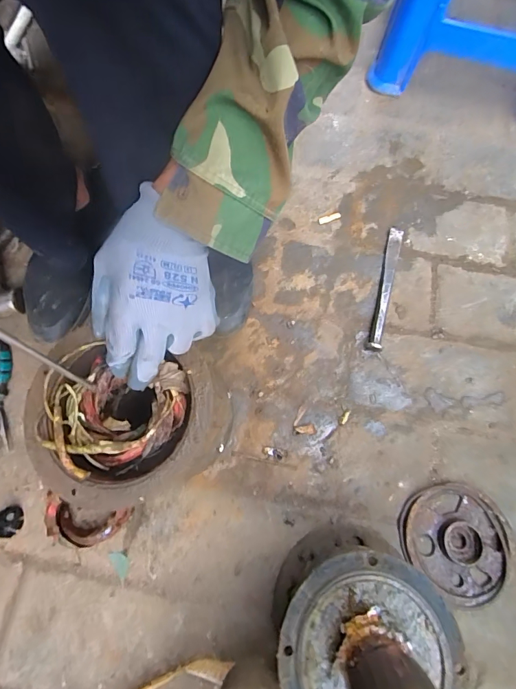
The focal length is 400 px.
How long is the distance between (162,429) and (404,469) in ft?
1.063

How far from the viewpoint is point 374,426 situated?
1.775 feet

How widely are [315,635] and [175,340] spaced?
287 millimetres

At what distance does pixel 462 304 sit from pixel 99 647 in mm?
640

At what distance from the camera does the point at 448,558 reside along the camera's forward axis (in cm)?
49.2

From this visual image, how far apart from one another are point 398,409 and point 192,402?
12.36 inches

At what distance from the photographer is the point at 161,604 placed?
1.678ft

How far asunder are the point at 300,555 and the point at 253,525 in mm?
64

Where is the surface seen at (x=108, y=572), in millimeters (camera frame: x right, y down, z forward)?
(-181, 272, 522)

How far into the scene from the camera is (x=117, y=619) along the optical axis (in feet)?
1.672

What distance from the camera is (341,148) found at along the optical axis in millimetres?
670

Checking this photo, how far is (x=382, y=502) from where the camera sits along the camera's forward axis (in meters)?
0.519

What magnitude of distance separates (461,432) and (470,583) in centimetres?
17.0

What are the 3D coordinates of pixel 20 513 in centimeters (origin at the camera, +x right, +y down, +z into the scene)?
(-29.8, 20.7, 53.6)

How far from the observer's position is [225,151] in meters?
0.304

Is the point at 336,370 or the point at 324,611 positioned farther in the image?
the point at 336,370

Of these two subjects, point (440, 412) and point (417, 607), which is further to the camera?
point (440, 412)

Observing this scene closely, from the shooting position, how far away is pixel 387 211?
2.067ft

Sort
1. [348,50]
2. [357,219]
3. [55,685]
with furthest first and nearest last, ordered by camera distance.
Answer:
1. [357,219]
2. [55,685]
3. [348,50]

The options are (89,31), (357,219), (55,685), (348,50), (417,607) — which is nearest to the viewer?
(89,31)

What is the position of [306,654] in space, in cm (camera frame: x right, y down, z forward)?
(4.4, 26.5, 37.5)

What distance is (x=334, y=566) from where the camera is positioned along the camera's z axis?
0.389 metres

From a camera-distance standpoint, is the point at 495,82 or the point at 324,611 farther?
the point at 495,82
